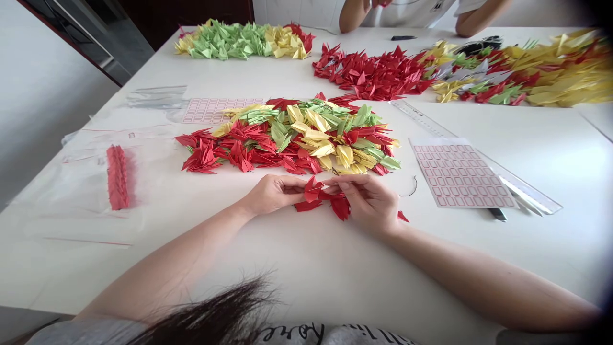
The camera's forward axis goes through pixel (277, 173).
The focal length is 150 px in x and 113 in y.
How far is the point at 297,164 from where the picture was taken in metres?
0.301

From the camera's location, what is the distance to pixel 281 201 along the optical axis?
223 millimetres

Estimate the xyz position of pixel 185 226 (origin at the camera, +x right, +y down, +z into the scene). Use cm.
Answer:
(-15.9, 12.1, 26.2)

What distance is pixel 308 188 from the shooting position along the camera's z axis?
0.243 meters

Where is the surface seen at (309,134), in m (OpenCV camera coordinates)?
(0.062, -0.099, 0.291)

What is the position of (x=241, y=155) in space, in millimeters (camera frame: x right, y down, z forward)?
(-71, -46, 297)

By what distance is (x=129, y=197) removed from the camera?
296 millimetres

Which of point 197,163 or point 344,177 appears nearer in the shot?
point 344,177

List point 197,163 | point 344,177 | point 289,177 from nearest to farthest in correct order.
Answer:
point 344,177
point 289,177
point 197,163

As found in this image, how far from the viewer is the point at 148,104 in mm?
409

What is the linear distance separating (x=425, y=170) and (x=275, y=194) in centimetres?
31.5

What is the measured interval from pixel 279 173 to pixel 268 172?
22 millimetres

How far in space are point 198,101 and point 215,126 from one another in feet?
0.427

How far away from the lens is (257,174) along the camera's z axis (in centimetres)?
31.2

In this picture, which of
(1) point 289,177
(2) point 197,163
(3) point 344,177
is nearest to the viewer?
(3) point 344,177

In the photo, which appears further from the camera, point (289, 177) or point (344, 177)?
point (289, 177)

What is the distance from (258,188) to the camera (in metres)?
0.237

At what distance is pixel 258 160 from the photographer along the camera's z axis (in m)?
0.309

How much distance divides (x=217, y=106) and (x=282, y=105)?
0.177 m

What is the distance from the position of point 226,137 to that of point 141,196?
0.227m

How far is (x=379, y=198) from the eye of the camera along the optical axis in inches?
7.63

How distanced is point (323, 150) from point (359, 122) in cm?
11.0
